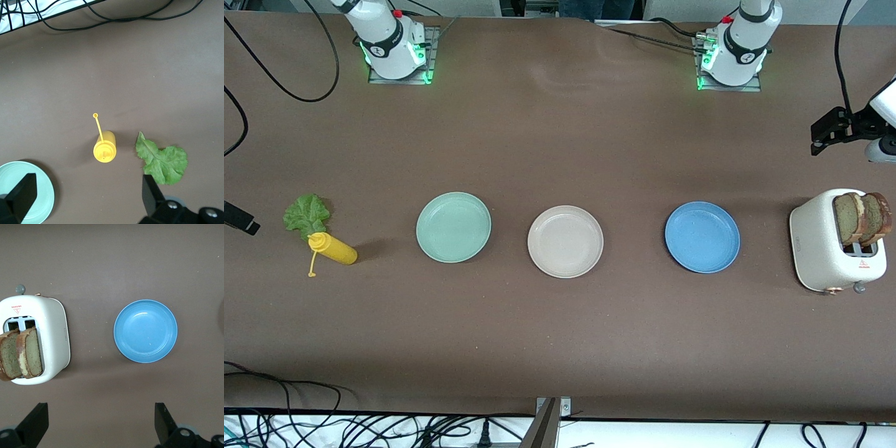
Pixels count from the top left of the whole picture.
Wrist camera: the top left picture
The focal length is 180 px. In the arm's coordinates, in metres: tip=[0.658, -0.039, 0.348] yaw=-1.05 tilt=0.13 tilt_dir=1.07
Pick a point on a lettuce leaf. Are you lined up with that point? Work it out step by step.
Lettuce leaf: pixel (162, 161)
Where the gripper would land: (103, 140)
Offset right in the image ≈ 0.153 m
Offset up in the image ≈ -0.081 m
Image right, in the arm's axes = (cos(yaw), sin(yaw)) = (cos(-1.05), sin(-1.05)) = (0.498, -0.867)
Image up, in the arm's axes = (-sin(yaw), cos(yaw)) = (0.867, 0.498)
Move = offset right · image right + offset up · image up = 0.153 · (0.498, -0.867) + (-0.081) · (0.867, 0.498) = (0.006, -0.173) m
Goal = tip + move = (0.658, -0.039) + (0.006, -0.173) = (0.664, -0.212) m
Length of the move = √(0.006² + (-0.173)²) = 0.173 m
Lined up (within 0.02 m)? 0.173 ≥ 0.02, so no
